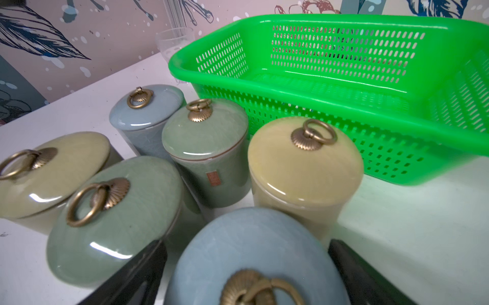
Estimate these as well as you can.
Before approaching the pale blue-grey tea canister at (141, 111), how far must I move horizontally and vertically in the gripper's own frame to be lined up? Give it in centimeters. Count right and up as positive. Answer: (-10.3, 4.5)
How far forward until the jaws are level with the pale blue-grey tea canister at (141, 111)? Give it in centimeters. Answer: 10.4
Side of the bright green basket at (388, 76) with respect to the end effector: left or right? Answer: right
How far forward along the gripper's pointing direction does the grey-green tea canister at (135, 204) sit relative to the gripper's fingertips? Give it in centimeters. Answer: 1.3
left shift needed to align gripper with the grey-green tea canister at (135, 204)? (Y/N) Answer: Y
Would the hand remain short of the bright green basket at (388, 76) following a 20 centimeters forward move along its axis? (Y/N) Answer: Y
